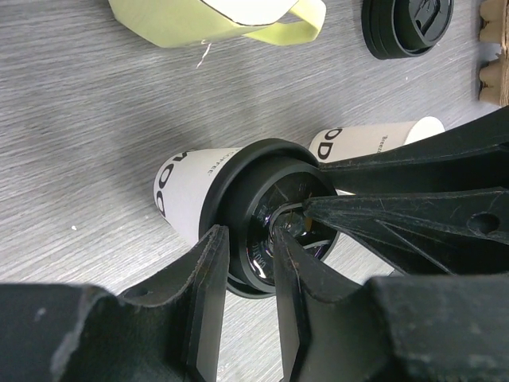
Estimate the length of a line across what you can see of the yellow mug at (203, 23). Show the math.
Actual size ~ 11.6 cm
Endpoints: (123, 23), (322, 23)
Apparent size = 322 - 123 = 199 px
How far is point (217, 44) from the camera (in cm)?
24.9
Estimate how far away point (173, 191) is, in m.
0.20
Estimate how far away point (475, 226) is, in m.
0.12
